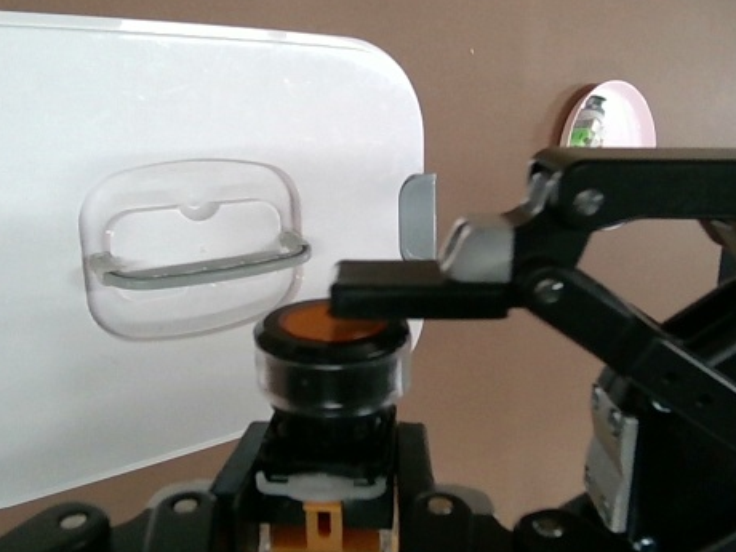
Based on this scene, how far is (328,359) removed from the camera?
11.9cm

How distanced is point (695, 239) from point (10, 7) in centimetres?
91.5

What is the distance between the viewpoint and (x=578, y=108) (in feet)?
2.337

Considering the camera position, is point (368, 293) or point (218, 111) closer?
point (368, 293)

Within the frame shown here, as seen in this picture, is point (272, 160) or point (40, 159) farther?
point (272, 160)

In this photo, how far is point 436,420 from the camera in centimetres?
68.7

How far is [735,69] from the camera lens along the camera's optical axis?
922 mm

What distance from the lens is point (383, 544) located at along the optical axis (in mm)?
133

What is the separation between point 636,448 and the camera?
0.434ft

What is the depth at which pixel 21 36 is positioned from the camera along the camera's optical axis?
0.908ft

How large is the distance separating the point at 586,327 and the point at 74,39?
0.277 m

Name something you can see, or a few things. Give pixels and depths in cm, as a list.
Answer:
- switch [330, 351]: 12.2 cm
- box [47, 96]: 28.8 cm

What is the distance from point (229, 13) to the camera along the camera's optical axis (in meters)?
0.479

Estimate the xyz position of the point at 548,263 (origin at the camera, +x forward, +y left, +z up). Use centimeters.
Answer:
(12.1, -3.5, 0.3)

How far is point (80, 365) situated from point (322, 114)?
194 millimetres

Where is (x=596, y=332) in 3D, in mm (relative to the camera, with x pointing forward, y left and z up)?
(122, -45, -11)

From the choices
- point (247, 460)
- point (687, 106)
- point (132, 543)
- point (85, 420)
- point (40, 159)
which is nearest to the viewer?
point (132, 543)

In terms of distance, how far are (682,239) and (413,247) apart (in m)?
0.651
